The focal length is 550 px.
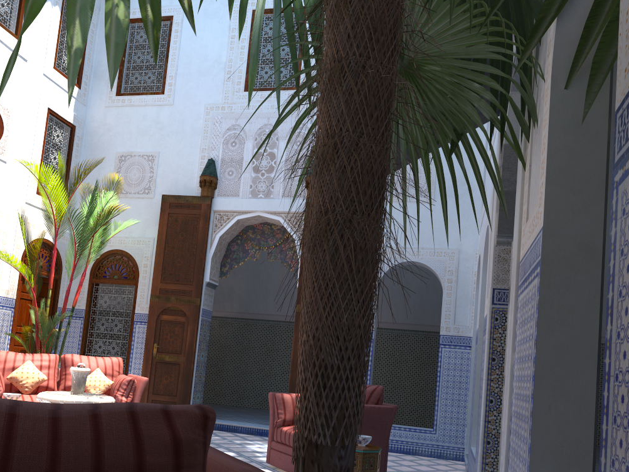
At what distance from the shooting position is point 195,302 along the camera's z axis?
19.4ft

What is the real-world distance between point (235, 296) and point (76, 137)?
121 inches

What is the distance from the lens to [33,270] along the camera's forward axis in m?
5.20

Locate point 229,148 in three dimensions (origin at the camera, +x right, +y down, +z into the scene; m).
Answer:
(-0.95, -0.96, 6.35)

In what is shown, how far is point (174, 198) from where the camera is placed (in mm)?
6236

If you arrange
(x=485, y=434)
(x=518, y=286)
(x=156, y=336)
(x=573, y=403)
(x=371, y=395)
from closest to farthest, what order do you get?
(x=573, y=403)
(x=518, y=286)
(x=485, y=434)
(x=371, y=395)
(x=156, y=336)

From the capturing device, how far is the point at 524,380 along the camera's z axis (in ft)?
5.17

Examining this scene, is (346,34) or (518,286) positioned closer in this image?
(346,34)

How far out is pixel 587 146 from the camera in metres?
1.53

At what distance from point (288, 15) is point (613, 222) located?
1.81 m

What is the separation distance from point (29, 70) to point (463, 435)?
226 inches

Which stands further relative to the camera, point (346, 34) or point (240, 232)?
point (240, 232)

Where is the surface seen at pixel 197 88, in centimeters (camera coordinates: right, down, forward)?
(-134, -167, 665)

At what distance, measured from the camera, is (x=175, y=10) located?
22.8ft

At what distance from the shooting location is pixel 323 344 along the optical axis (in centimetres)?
96

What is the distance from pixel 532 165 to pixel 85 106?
625 centimetres

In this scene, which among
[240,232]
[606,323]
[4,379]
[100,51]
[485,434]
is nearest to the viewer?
[606,323]

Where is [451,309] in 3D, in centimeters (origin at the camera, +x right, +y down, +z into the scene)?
(135, 72, 534)

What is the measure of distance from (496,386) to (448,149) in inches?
57.5

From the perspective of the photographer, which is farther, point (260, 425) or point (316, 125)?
point (260, 425)

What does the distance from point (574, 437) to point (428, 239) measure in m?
4.29

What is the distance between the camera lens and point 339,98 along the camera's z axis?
3.47ft

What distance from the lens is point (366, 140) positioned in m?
1.04
